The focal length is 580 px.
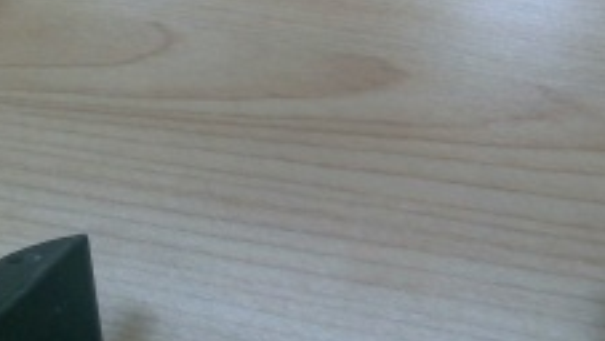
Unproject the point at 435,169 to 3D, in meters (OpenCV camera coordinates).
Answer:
(0.026, 0.000, 0.112)

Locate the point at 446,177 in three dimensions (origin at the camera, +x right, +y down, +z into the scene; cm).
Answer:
(2.8, 0.1, 11.1)

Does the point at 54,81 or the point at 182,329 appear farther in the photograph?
the point at 54,81

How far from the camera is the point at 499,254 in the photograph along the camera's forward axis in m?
0.102

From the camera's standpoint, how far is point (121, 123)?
0.397 feet

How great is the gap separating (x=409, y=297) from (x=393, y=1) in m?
0.071

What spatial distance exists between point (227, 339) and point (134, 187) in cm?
3.6

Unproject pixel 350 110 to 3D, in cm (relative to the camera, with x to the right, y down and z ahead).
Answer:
(1.0, -1.2, 12.0)

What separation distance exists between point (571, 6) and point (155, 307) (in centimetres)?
11.1

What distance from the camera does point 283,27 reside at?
13.3 centimetres

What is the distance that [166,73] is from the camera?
0.418ft

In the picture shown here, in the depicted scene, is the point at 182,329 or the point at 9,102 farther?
the point at 9,102

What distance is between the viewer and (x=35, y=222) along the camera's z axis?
110 mm

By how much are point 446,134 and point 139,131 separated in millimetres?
62

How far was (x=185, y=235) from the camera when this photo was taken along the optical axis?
4.21 inches

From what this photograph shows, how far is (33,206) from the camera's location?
0.112 meters

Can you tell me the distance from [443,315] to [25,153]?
87 mm

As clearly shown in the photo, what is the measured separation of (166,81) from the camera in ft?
0.414

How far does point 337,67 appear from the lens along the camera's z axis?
126 millimetres

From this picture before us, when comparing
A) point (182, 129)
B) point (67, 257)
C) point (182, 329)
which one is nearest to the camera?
point (67, 257)

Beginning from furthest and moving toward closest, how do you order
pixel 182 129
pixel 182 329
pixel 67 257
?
1. pixel 182 129
2. pixel 182 329
3. pixel 67 257

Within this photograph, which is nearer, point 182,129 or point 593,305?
point 593,305
